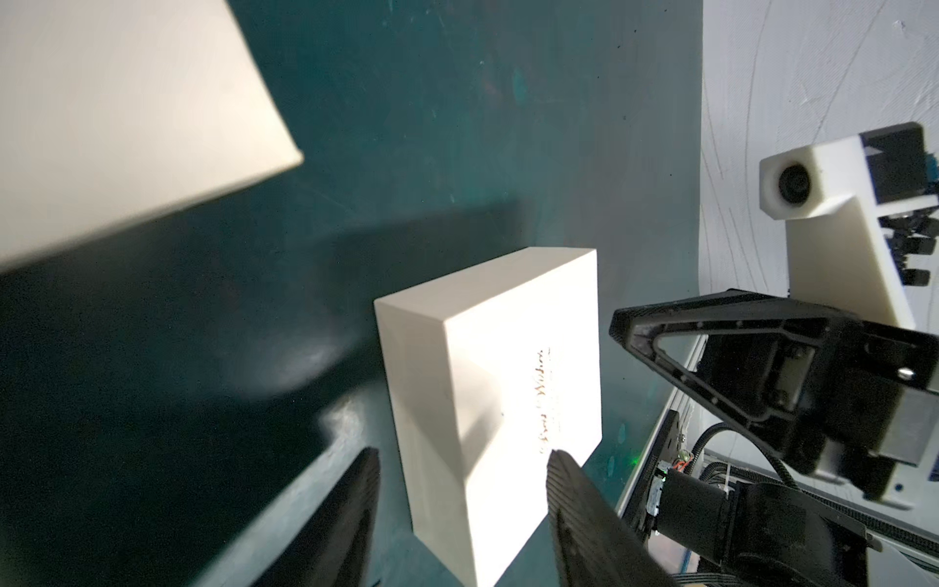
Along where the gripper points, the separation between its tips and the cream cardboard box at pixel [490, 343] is 0.013 m.
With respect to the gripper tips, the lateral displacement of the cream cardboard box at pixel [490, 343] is 0.007 m to the right.
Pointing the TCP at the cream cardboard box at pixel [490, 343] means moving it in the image up.
